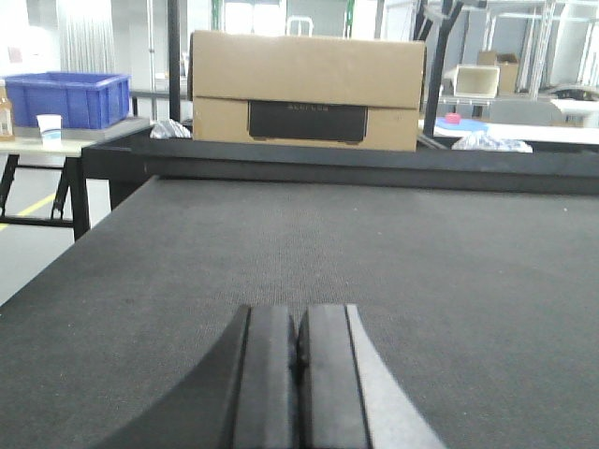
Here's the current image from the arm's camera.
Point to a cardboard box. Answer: column 304, row 89
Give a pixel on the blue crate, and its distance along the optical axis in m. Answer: column 70, row 98, 1.35 metres
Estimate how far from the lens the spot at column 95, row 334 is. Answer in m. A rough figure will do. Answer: Close to 0.40 metres.
